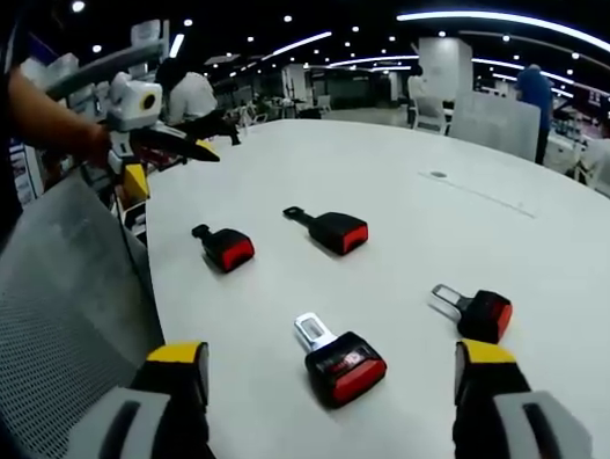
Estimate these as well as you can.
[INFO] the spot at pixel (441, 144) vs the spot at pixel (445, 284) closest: The spot at pixel (445, 284).
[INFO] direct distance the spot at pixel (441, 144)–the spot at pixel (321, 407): 962 millimetres.
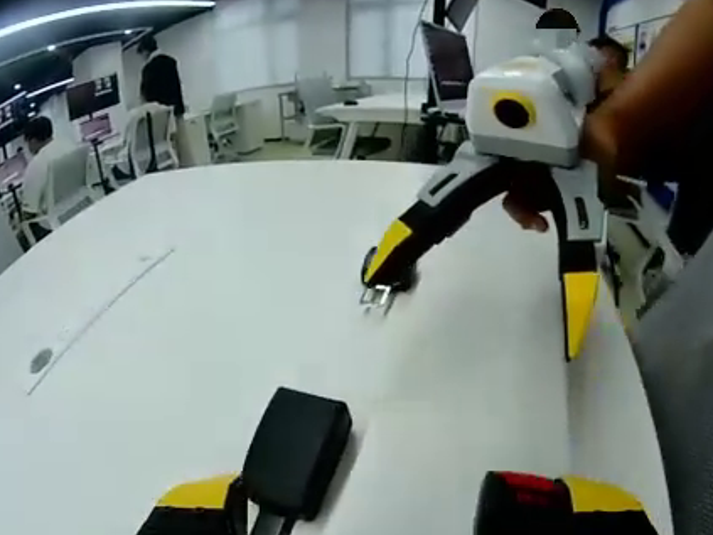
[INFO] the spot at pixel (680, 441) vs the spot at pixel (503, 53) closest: The spot at pixel (680, 441).
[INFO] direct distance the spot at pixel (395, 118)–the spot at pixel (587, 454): 1856 millimetres.
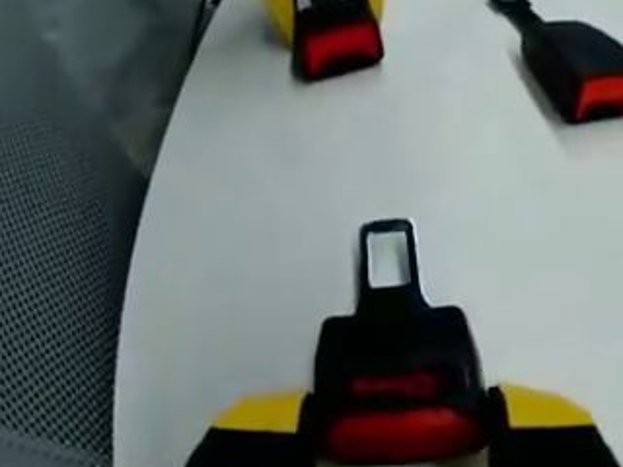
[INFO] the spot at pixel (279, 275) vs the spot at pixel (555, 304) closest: The spot at pixel (555, 304).
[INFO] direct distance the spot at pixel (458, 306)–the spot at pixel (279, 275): 71 millimetres.
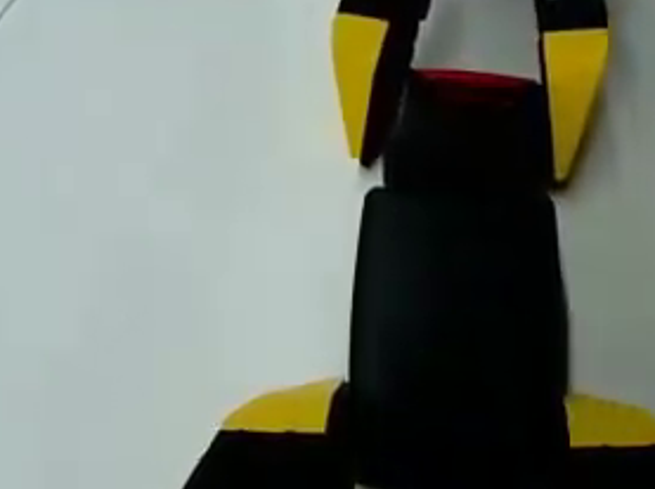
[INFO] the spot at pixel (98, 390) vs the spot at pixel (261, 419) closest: The spot at pixel (261, 419).
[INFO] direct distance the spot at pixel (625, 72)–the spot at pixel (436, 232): 130 millimetres.
